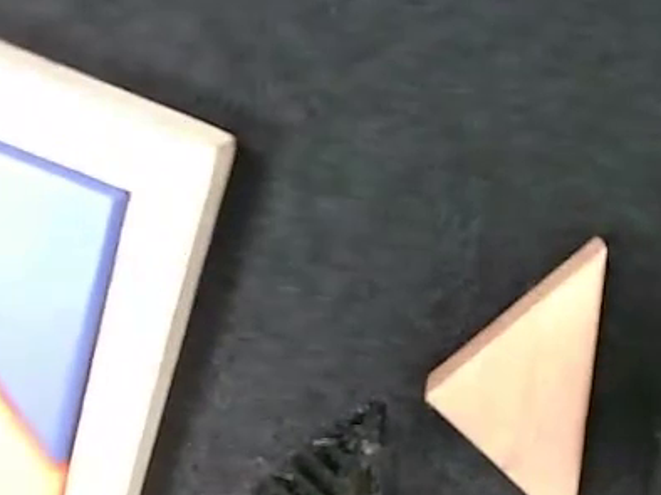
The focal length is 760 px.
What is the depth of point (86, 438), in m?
0.127
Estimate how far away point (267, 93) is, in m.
0.109
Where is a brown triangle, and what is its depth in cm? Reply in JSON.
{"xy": [512, 390], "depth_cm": 11.9}
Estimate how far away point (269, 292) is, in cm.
12.1
